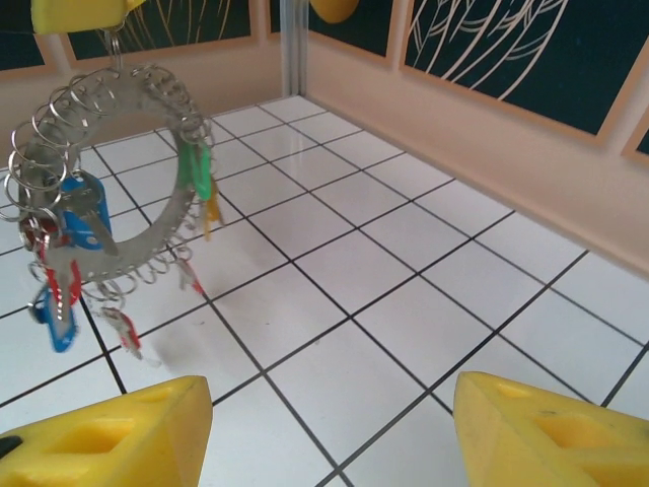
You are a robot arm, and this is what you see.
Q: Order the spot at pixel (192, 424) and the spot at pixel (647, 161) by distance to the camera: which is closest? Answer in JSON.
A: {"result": "spot at pixel (192, 424)"}
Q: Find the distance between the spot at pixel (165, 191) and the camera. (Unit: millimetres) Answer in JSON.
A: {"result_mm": 545}
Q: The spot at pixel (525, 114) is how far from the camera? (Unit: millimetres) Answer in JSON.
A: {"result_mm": 522}
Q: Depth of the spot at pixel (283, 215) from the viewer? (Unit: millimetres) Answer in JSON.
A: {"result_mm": 513}
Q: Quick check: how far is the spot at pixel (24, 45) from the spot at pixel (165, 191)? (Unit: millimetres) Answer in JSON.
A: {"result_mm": 295}
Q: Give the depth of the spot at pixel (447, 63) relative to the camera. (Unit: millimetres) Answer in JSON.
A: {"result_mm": 583}
